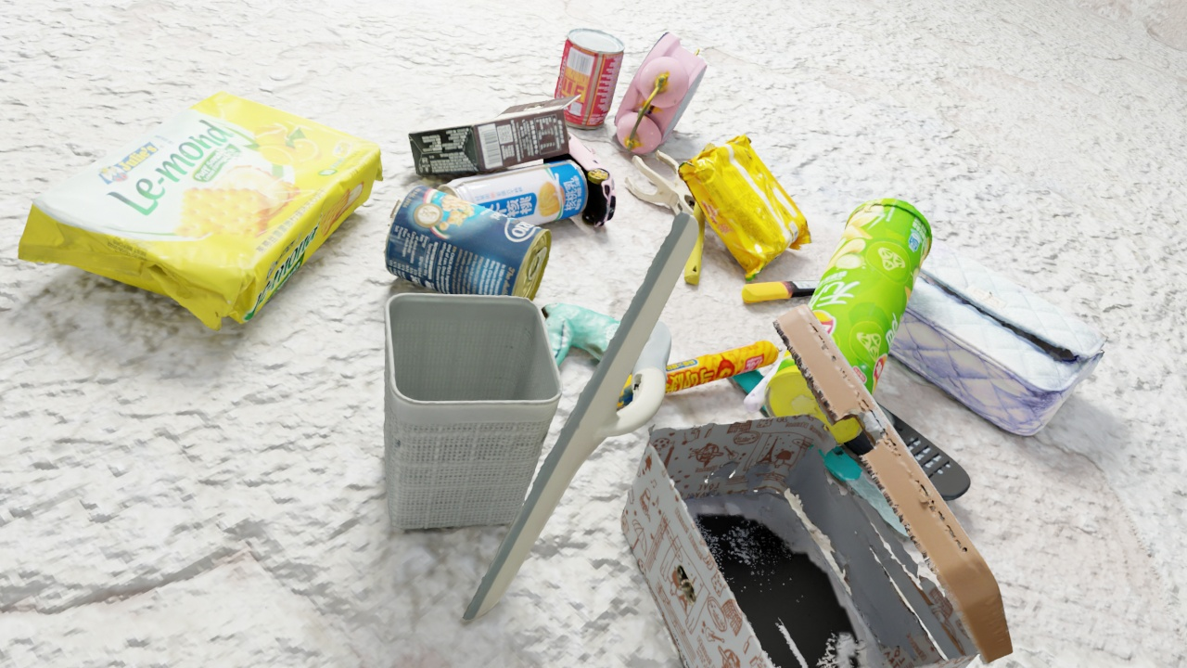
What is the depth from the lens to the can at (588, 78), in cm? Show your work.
Opposite edges: (597, 29), (576, 127)
Physical size across the line of sight ≈ 11.2 cm
Size in the image = √((597 - 576)² + (127 - 29)²) = 100 px
Focal length ≈ 850 px
Depth = focal length · physical size / size in the image = 850 · 11.2 / 100 = 95.2 cm
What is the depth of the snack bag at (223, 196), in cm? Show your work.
Opposite edges: (19, 257), (378, 150)
Physical size across the line of sight ≈ 28.5 cm
Size in the image = √((378 - 19)² + (257 - 150)²) = 375 px
Depth = focal length · physical size / size in the image = 850 · 28.5 / 375 = 64.6 cm
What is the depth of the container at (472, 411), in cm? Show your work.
Opposite edges: (464, 294), (464, 527)
Physical size across the line of sight ≈ 13.5 cm
Size in the image = 527 - 294 = 233 px
Depth = focal length · physical size / size in the image = 850 · 13.5 / 233 = 49.2 cm
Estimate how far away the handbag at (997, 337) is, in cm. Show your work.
Opposite edges: (914, 283), (1083, 380)
Physical size across the line of sight ≈ 17.0 cm
Size in the image = √((1083 - 914)² + (380 - 283)²) = 195 px
Depth = focal length · physical size / size in the image = 850 · 17.0 / 195 = 74.1 cm
